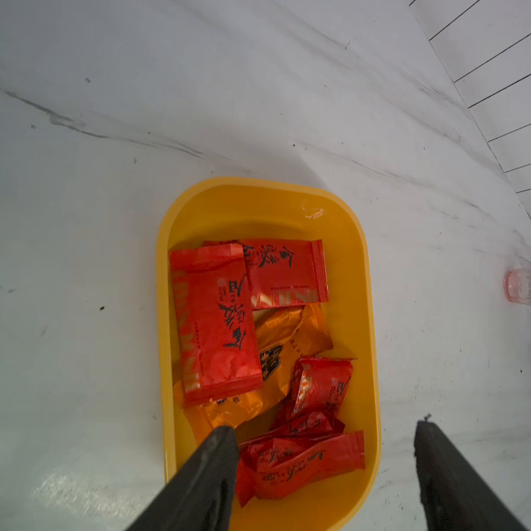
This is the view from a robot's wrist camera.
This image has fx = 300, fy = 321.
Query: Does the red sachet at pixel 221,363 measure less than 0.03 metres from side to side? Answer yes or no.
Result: no
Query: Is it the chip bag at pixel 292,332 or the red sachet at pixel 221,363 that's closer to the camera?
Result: the red sachet
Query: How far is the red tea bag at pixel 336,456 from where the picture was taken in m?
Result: ~0.232 metres
